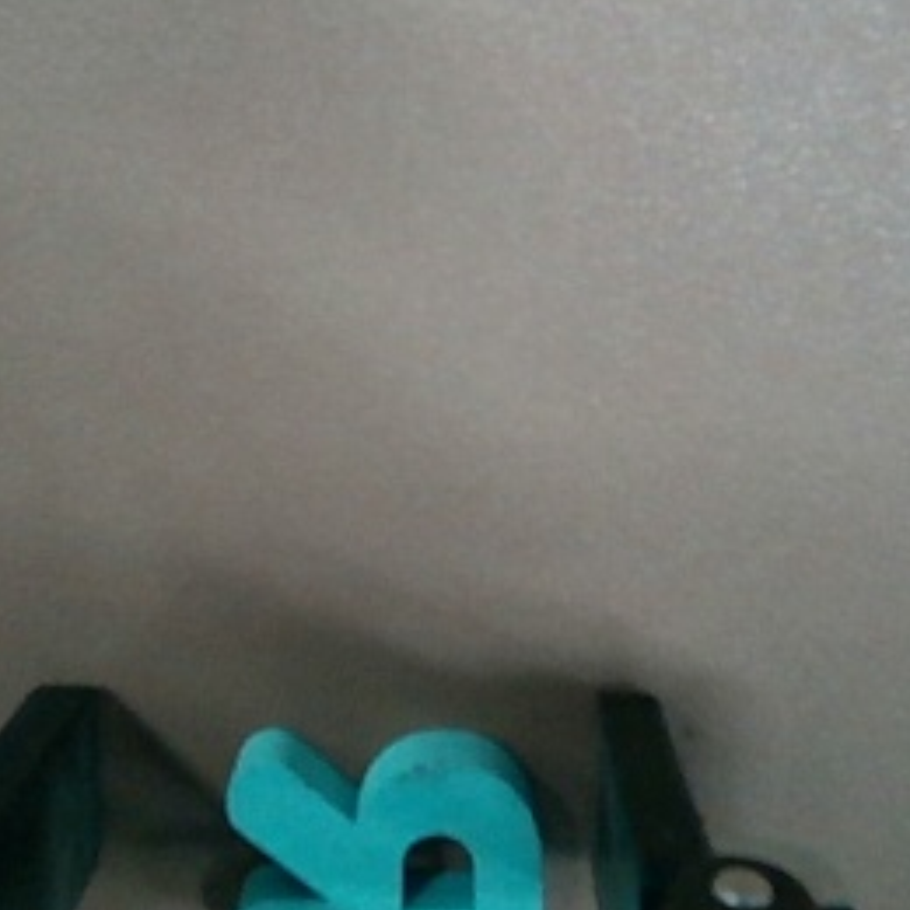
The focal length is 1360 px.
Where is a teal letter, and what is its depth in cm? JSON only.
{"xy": [390, 852], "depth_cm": 14.0}
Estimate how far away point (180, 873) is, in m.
0.15
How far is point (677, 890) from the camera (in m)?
0.12
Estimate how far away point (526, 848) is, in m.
0.14
